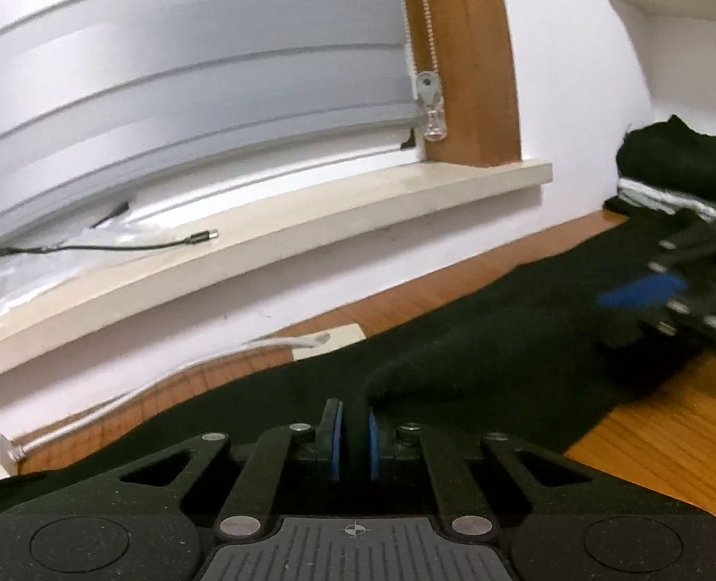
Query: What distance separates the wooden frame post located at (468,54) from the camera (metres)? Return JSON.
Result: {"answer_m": 0.394}
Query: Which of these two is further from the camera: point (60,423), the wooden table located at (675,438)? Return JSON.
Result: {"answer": "point (60,423)"}
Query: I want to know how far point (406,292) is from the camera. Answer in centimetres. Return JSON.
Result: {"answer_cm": 43.4}
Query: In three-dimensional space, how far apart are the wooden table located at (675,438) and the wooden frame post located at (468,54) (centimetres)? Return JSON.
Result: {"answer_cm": 43.4}
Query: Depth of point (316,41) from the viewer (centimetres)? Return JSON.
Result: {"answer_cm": 38.7}
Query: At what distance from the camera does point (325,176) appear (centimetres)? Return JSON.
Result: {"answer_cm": 47.1}
